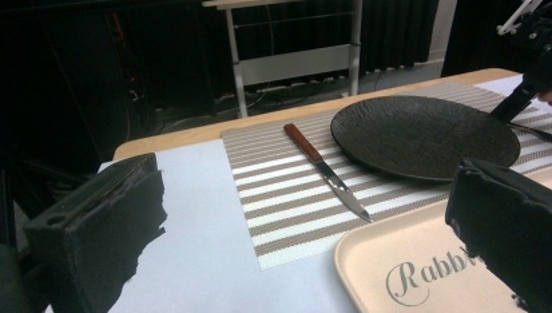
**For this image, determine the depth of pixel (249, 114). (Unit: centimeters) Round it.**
196 cm.

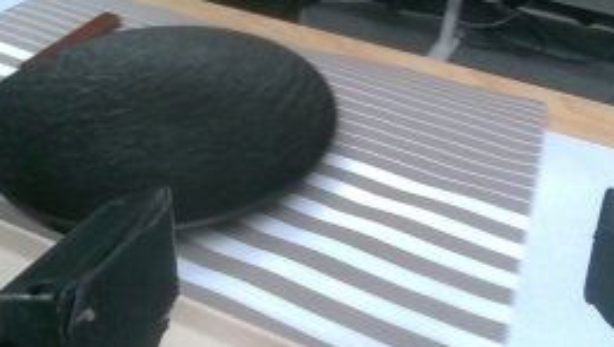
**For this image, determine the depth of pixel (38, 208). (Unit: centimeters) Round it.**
25 cm.

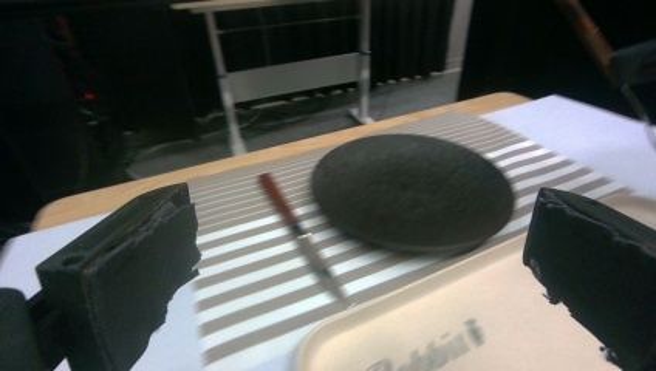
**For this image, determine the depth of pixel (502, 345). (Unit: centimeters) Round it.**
23 cm.

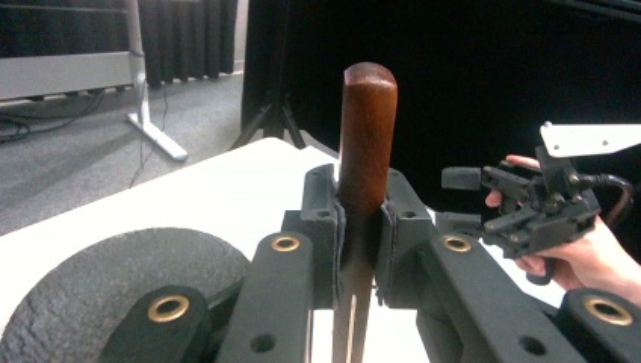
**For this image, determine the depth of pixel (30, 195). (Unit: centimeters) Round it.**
124 cm.

